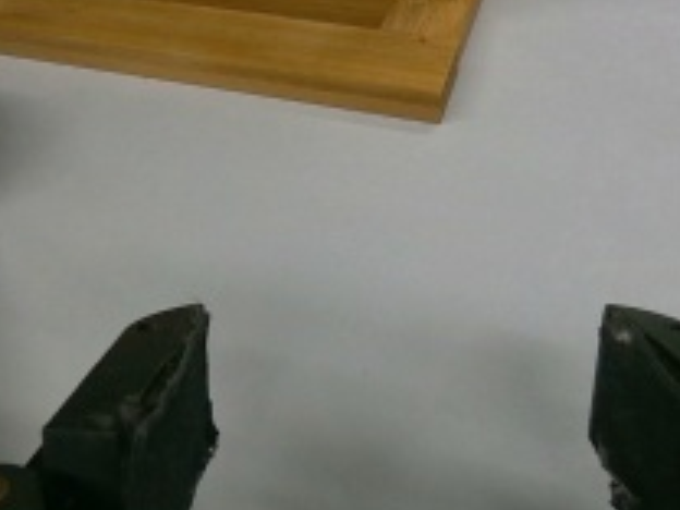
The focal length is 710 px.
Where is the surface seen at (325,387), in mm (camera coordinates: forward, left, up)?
(135, 3, -26)

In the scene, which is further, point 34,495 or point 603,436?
point 603,436

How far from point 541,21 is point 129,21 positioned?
0.361 ft

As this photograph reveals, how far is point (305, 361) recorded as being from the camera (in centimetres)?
13.9

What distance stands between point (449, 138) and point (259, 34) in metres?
0.06

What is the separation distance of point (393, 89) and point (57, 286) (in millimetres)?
89

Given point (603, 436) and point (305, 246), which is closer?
point (603, 436)

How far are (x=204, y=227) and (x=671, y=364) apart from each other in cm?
10.8

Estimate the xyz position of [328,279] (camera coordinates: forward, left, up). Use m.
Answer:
(0.150, 0.002, -0.005)

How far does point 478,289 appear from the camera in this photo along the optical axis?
0.479ft

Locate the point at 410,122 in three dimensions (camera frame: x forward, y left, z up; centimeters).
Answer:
(17.6, -1.7, 3.2)

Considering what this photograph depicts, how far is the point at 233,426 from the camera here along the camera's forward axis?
13.2 cm

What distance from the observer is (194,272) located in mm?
154

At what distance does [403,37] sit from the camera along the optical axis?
0.18m

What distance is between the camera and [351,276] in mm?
150

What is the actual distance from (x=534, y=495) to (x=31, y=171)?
13.8 centimetres

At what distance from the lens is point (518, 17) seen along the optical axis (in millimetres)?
196

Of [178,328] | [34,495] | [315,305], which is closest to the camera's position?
[34,495]

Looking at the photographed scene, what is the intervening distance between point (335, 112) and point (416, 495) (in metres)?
0.10

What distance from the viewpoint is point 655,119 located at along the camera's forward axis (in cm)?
17.0

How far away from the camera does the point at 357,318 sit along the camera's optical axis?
0.472 ft

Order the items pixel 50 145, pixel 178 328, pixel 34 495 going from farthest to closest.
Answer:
pixel 50 145
pixel 178 328
pixel 34 495

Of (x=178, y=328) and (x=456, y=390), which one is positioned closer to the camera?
(x=178, y=328)
